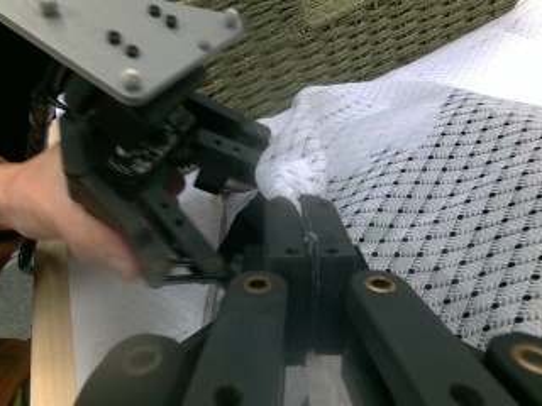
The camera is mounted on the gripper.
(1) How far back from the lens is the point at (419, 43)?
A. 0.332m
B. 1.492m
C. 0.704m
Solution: A
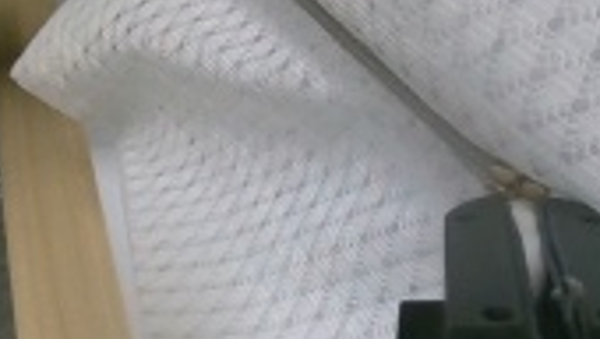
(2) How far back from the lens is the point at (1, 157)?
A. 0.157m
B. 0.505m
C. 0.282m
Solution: C
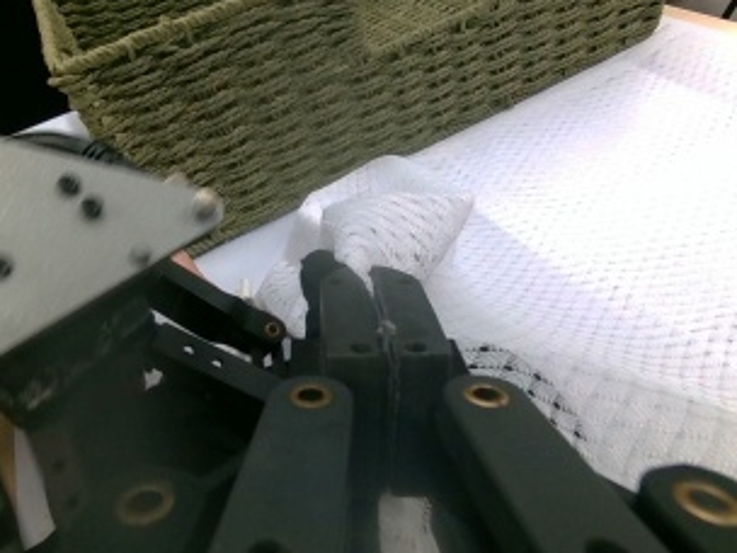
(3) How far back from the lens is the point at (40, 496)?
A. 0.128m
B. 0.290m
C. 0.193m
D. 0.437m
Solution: A
